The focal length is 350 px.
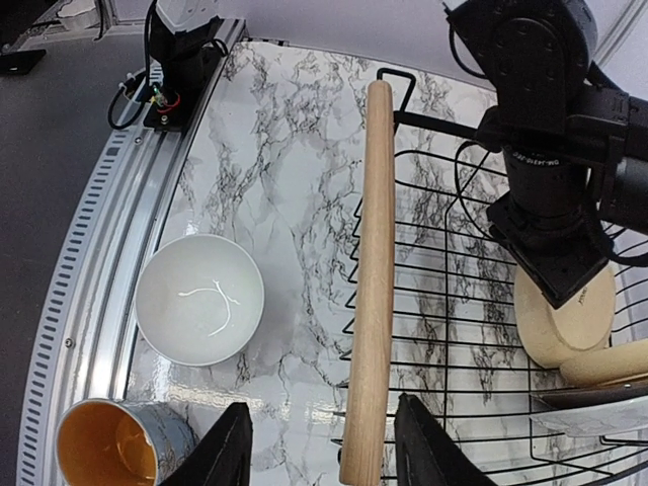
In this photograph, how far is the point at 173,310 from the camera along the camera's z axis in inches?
12.55

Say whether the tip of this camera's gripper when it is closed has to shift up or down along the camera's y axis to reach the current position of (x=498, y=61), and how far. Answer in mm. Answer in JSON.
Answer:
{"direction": "up", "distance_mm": 137}

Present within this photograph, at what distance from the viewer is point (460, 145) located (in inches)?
19.65

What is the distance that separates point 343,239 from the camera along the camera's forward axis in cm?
39.8

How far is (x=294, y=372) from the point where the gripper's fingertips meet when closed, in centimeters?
24.8

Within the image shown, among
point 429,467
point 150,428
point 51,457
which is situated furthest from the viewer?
point 51,457

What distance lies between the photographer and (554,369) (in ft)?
1.14

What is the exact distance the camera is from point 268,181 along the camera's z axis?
420 mm

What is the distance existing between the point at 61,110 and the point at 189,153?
0.27m

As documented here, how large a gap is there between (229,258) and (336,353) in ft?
0.47

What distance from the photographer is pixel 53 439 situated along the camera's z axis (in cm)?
25.2

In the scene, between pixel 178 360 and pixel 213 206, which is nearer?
pixel 178 360

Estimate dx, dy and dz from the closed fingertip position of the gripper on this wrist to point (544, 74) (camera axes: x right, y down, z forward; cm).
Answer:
(10.3, -12.8, 3.1)

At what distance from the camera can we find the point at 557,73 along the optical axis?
0.392 feet

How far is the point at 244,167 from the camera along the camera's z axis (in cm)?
42.5

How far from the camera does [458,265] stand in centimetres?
40.3

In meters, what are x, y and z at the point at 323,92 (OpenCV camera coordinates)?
(0.011, -0.227, 0.506)

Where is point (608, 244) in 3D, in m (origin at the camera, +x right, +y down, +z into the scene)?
(0.211, 0.003, 0.191)

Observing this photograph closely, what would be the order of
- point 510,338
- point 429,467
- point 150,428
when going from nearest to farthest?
point 429,467 → point 150,428 → point 510,338

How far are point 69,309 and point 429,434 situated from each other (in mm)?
390

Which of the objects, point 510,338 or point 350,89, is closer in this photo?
point 510,338

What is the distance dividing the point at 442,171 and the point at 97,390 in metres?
0.51

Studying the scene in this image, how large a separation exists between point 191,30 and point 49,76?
1.210ft

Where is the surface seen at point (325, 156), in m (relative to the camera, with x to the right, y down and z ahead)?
(0.012, -0.110, 0.448)

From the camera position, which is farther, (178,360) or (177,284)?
(177,284)

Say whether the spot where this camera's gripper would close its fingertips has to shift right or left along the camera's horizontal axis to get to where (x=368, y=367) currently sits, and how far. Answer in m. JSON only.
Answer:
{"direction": "right", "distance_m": 0.019}

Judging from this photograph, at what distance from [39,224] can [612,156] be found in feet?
1.81
